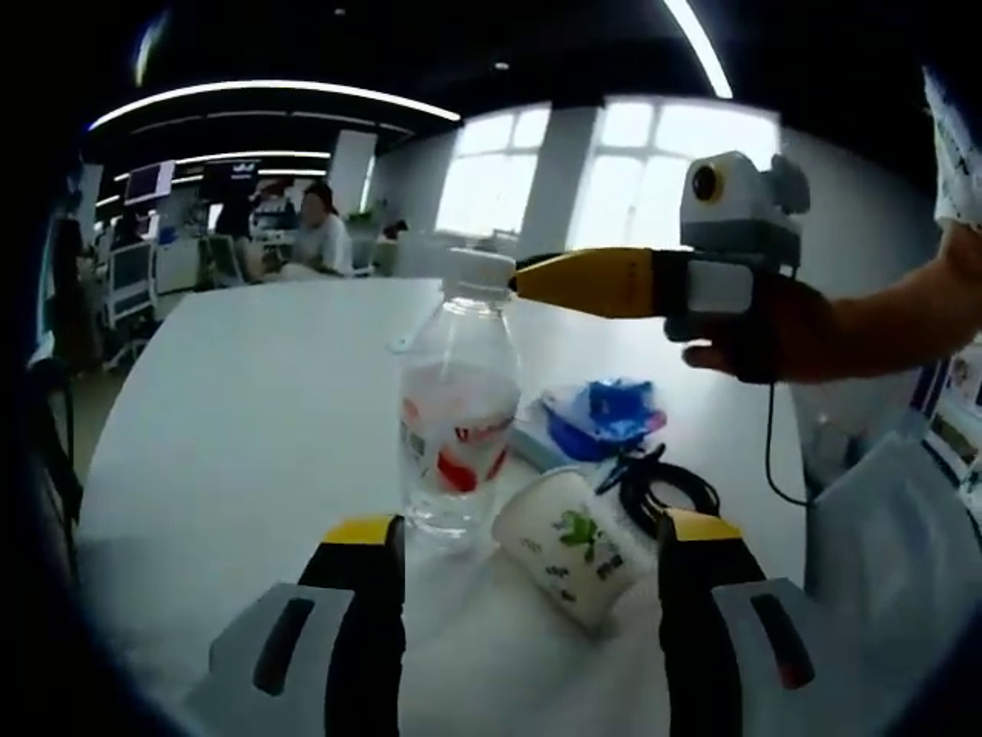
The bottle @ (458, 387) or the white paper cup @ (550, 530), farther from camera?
the white paper cup
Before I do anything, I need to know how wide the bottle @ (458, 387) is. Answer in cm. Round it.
Around 6 centimetres across.
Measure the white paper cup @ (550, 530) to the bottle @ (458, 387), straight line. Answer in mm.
~90 millimetres
